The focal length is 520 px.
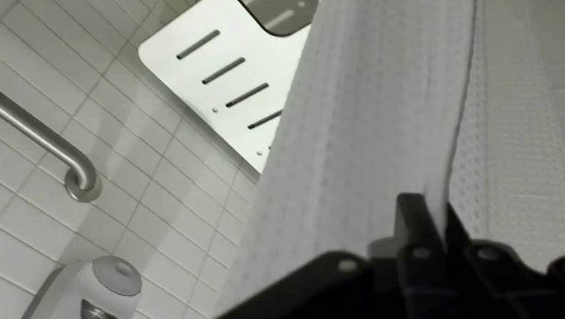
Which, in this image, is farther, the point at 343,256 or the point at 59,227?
the point at 59,227

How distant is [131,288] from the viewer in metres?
1.131

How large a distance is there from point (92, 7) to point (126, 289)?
28.29 inches

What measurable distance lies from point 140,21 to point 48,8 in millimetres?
257

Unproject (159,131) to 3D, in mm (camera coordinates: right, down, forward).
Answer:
(-325, -73, 1432)

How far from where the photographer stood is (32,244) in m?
1.119

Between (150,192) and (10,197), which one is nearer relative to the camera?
(10,197)

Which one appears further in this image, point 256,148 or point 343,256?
point 256,148

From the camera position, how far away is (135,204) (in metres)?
1.319

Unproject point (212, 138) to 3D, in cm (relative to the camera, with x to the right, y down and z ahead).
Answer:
(-20.5, -6.2, 157.1)

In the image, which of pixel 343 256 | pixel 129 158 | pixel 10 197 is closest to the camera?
pixel 343 256

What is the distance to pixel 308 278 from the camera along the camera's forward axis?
11.2cm

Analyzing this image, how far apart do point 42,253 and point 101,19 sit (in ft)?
2.001

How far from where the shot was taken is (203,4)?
3.998 feet

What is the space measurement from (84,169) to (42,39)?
0.318 metres

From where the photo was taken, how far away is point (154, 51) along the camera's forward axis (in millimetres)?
1361

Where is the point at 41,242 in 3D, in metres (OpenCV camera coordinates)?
(-0.498, 0.174, 1.131)

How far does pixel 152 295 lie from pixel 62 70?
0.566 meters

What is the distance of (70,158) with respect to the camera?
116.6 cm

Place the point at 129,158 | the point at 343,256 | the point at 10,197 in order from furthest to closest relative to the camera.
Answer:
the point at 129,158 > the point at 10,197 > the point at 343,256

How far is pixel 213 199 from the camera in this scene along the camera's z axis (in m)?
1.508

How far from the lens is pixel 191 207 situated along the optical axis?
1.441 meters

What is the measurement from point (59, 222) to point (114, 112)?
1.013 ft
